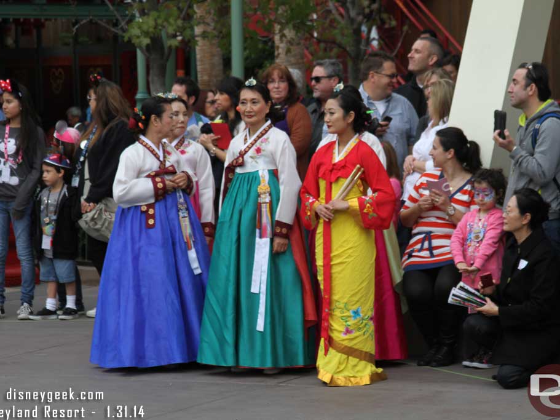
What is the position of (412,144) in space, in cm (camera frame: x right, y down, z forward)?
(112, -55, 1710)

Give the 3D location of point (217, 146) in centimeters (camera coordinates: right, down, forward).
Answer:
(-51, -51, 1645)

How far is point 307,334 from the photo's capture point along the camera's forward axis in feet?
45.7

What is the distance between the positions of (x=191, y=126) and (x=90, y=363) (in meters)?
4.05

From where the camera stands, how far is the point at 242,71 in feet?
70.3

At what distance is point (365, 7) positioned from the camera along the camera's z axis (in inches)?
1166

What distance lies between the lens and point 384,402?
12.1 meters

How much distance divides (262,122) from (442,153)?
1.28 meters

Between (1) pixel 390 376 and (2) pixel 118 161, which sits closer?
(1) pixel 390 376

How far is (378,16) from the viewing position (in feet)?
106

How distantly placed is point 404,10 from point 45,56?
2065 centimetres

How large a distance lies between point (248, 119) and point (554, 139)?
2169 millimetres

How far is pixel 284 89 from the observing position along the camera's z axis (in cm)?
1624

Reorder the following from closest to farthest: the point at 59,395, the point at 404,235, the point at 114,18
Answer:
the point at 59,395 → the point at 404,235 → the point at 114,18

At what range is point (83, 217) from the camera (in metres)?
17.2

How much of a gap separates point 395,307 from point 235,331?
1.28m

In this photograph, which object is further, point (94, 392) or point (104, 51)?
point (104, 51)

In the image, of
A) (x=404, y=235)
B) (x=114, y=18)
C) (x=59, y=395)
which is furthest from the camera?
(x=114, y=18)

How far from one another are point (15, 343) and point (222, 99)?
2.82m

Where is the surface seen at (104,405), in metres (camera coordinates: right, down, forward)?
(-1.05, 1.17, 12.18)

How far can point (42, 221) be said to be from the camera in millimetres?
18115

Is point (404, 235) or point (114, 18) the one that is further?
point (114, 18)

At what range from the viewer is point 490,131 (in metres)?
15.1
